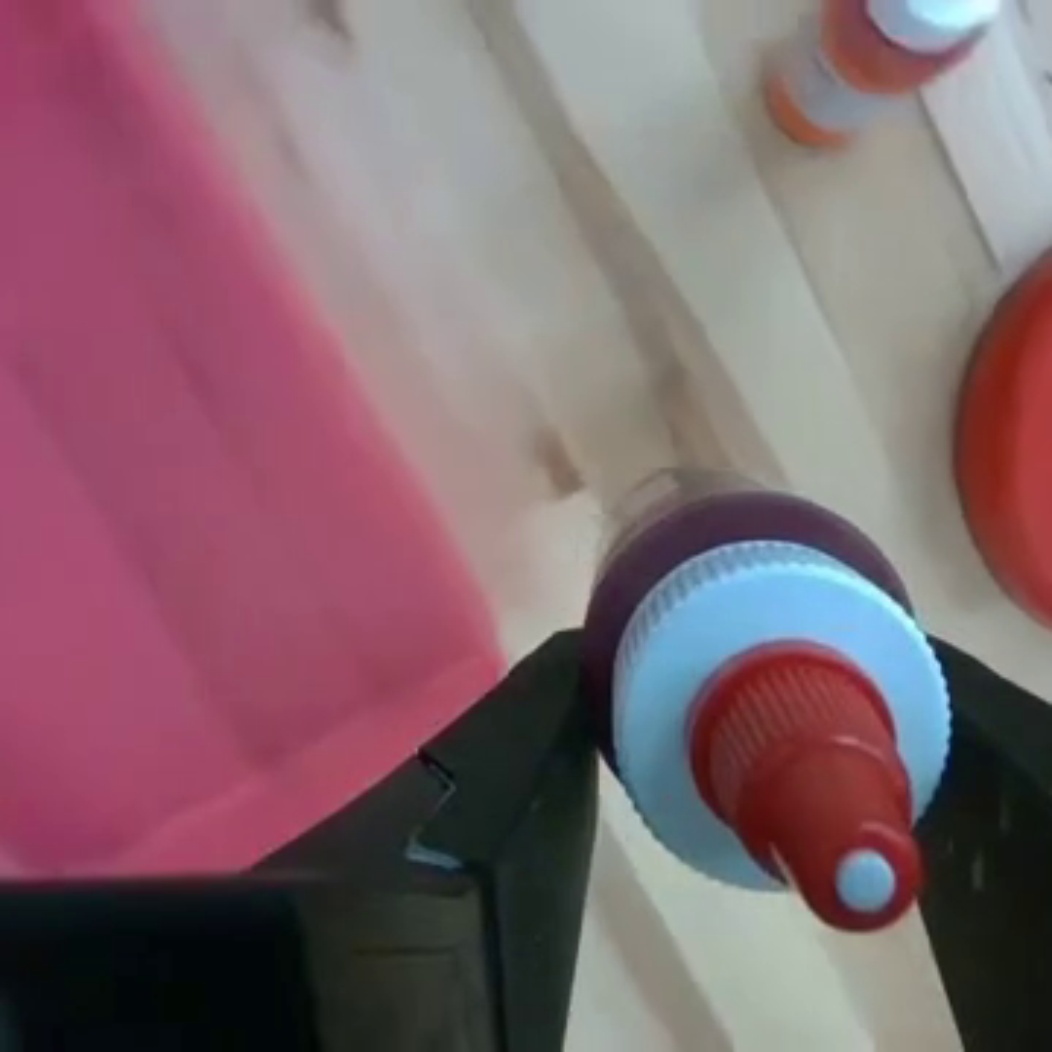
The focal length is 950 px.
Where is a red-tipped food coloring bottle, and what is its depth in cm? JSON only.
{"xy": [770, 714], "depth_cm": 7.2}
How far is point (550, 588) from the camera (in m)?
0.297
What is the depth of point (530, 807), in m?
0.067
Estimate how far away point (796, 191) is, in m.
0.285
